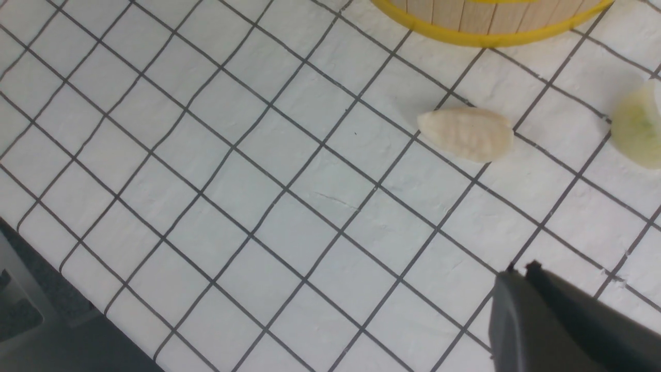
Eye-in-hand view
Can u tell how long the ridged dumpling near [465, 133] is
~0.059 m

How wide do my fingers need to spread to hold the ridged dumpling near [465, 133]?
~0.033 m

Could you estimate how far the ridged dumpling near [465, 133] is from the camera?
~0.292 m

